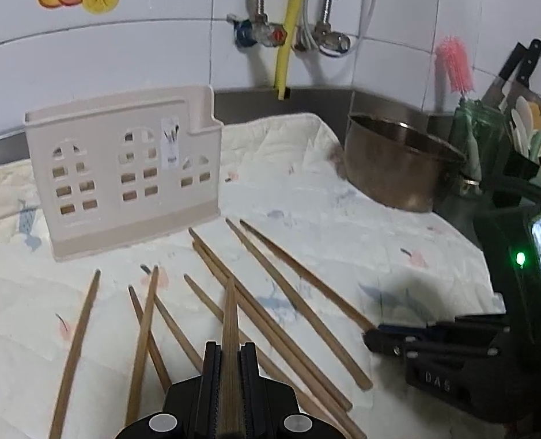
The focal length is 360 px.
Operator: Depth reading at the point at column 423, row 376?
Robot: about 17.4 cm
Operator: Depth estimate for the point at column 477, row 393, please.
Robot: about 14.0 cm
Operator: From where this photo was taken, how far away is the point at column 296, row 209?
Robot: about 43.7 cm
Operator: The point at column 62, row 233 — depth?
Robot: about 29.7 cm
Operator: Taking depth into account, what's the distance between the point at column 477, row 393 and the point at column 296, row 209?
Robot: about 32.1 cm
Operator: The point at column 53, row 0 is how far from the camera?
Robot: about 29.3 cm
